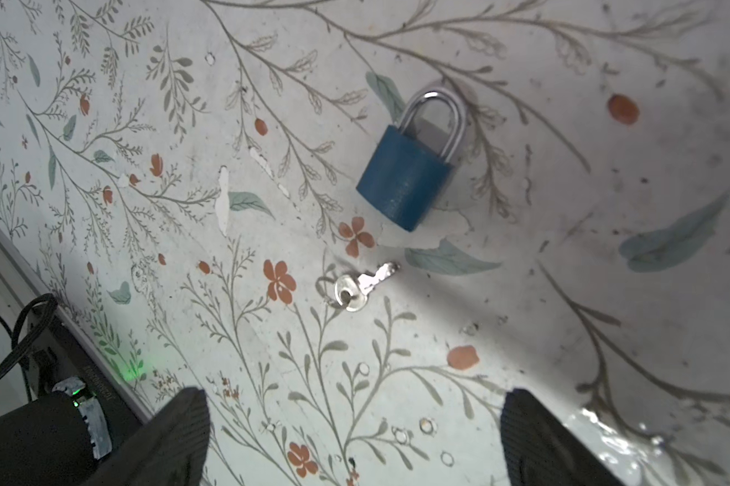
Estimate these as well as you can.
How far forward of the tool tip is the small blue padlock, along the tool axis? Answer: 4.8 centimetres
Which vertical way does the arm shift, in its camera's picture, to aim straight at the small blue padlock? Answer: up
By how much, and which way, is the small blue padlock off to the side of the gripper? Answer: right: 1.7 centimetres
